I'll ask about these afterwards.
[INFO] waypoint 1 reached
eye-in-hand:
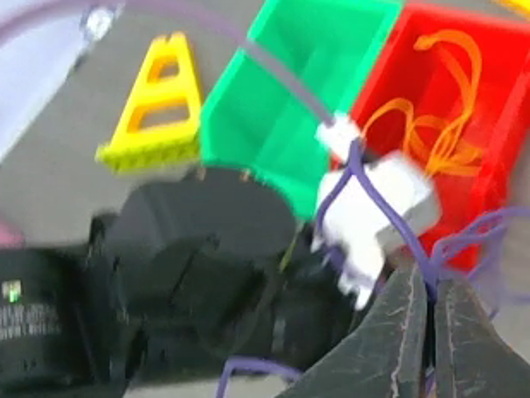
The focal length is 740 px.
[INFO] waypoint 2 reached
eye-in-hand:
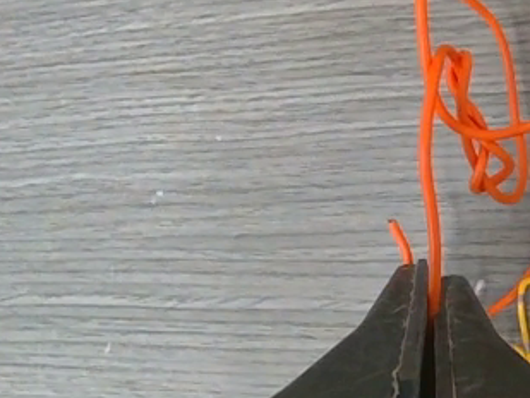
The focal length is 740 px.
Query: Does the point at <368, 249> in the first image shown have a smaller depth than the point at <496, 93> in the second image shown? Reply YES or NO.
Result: NO
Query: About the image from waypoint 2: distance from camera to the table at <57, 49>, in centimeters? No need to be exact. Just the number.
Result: 23
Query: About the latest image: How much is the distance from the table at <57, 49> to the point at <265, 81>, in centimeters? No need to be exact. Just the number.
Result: 7
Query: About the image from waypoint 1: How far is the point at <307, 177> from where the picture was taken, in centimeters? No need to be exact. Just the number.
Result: 64
